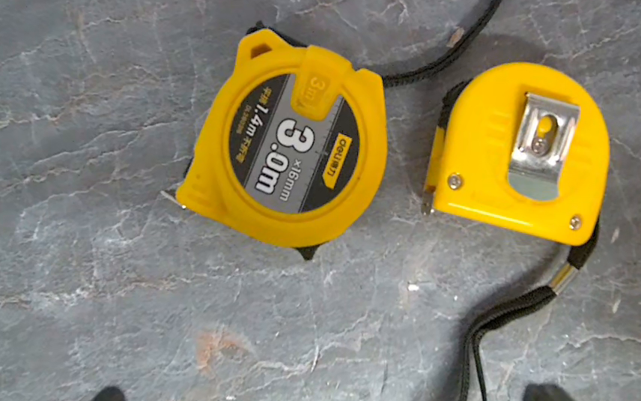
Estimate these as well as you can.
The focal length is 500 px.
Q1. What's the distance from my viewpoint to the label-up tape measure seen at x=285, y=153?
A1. 6.1 inches

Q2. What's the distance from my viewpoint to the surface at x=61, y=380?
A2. 7.3 inches

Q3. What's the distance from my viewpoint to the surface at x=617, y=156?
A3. 7.5 inches

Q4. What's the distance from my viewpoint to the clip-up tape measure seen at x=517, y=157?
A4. 6.5 inches

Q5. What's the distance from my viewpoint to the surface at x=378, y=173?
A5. 6.2 inches

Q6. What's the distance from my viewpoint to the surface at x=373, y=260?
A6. 7.4 inches

